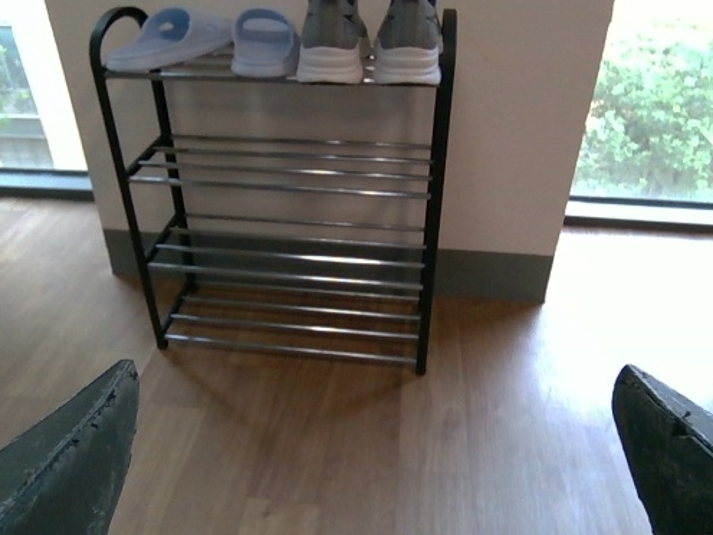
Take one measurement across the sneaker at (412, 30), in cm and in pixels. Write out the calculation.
Actual size: about 7.6 cm
Endpoints: (380, 30), (440, 30)
Apparent size = 440 - 380 = 60 px
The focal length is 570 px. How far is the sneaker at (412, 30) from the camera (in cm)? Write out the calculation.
Depth = focal length * actual size / apparent size = 570 * 7.6 / 60 = 72.2 cm
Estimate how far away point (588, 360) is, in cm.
102.6
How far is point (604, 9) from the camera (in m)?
0.880
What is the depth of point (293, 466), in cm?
86.0
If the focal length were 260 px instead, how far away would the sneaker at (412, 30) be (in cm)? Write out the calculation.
Depth = focal length * actual size / apparent size = 260 * 7.6 / 60 = 32.9 cm
